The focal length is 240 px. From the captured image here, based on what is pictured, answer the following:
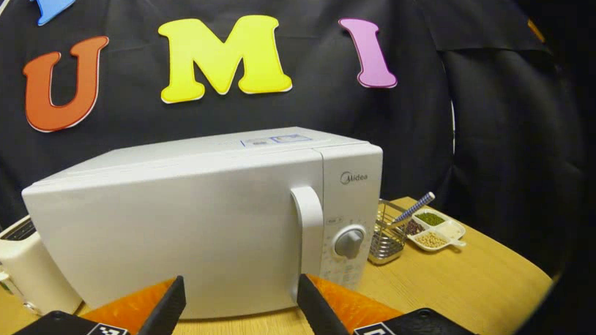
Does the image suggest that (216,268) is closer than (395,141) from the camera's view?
Yes

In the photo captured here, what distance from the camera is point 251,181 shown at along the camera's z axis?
19.8 cm

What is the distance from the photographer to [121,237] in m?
0.165

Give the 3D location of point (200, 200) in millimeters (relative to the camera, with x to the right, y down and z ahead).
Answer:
(-82, 32, 185)

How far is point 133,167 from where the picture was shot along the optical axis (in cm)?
18.0

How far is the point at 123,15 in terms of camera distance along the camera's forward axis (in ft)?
1.236

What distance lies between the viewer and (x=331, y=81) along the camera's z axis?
63.1 cm

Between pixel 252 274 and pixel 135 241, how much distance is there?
0.131 metres

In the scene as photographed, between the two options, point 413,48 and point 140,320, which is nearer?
point 140,320

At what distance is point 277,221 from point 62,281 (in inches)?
13.24

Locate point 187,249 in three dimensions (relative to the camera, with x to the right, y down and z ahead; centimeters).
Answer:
(-10.3, 8.9, 19.2)

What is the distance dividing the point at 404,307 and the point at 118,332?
1.166 ft

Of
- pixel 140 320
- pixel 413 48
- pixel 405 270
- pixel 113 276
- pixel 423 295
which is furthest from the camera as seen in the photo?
pixel 413 48

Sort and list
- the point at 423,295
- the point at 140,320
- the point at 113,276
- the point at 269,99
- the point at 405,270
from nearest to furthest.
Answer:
the point at 140,320, the point at 113,276, the point at 423,295, the point at 405,270, the point at 269,99

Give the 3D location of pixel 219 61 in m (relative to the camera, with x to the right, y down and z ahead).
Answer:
(-0.189, -0.319, 0.526)

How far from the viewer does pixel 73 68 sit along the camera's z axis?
343 millimetres

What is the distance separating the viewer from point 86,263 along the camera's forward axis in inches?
6.09

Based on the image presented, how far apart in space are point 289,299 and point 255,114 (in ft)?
1.605

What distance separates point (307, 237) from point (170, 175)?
0.445ft

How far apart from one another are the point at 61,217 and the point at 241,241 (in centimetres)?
19.3

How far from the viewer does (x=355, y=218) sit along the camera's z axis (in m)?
0.247

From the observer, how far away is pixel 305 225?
0.199 meters

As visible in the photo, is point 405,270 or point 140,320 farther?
point 405,270
